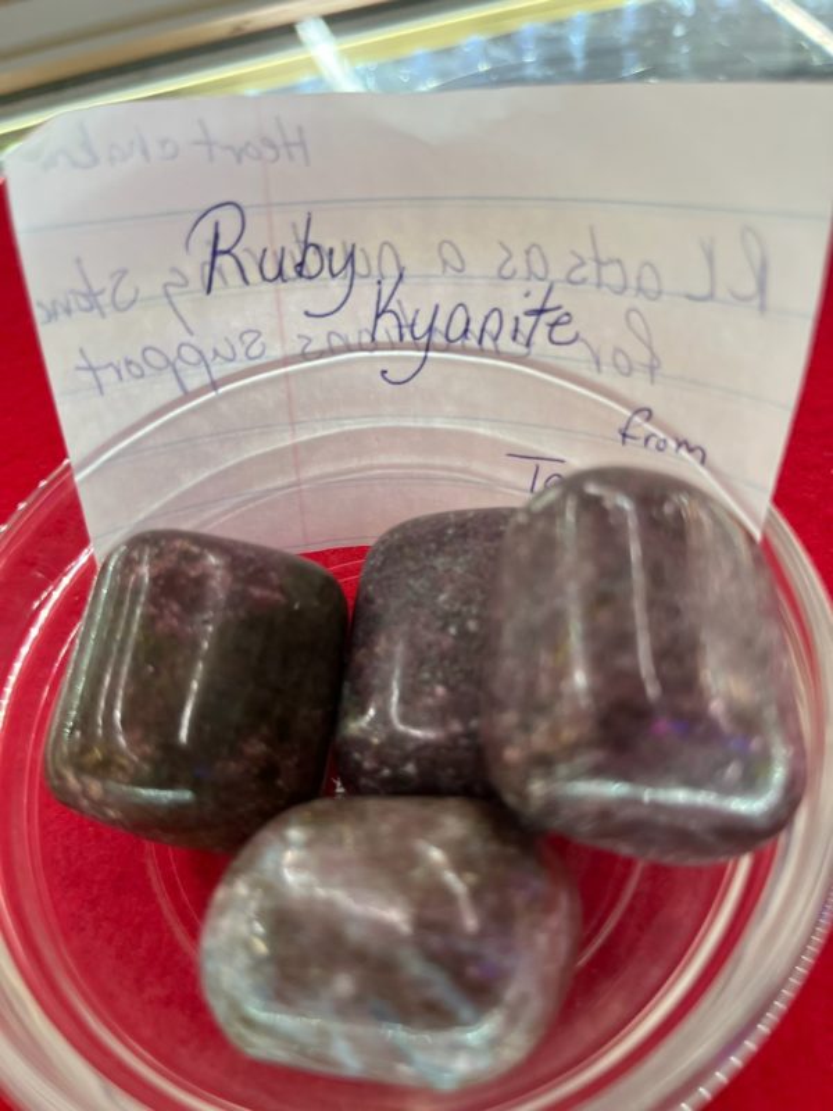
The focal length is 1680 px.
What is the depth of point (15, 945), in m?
0.135
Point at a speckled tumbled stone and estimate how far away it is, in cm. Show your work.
Location: (642, 671)
Endpoints: (586, 471), (692, 860)
Size in the image = √((692 − 586)² + (860 − 471)²) = 403 px
Physical size ≈ 2.8 cm
Depth = focal length × physical size ÷ size in the image = 1680 × 2.8 ÷ 403 = 11.7 cm
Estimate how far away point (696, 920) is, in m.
0.131
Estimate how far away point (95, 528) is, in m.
0.153
